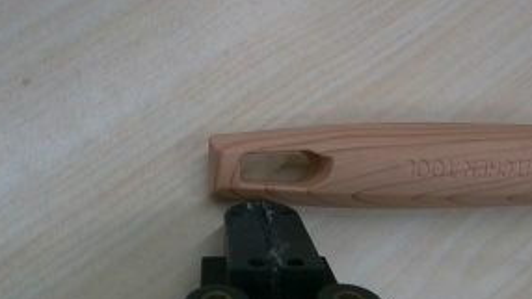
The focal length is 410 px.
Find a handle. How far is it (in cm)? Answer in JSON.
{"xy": [426, 166], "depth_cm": 10.9}
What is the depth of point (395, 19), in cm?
12.6
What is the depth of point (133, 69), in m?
0.108
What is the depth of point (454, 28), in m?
0.130
